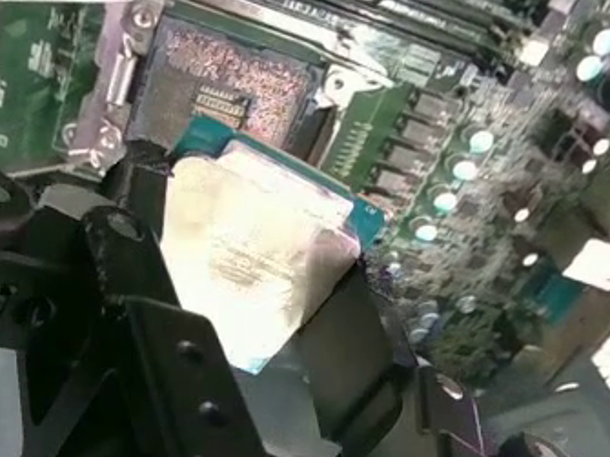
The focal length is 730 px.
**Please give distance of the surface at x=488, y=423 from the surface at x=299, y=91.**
14.8 cm

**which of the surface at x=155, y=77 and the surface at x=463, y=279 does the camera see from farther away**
The surface at x=463, y=279

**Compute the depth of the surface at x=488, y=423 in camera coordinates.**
29.0 cm

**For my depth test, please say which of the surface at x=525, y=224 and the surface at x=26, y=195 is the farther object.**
The surface at x=525, y=224

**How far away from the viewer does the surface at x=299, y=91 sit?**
25.7 cm

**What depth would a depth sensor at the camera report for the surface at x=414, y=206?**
29.2 cm

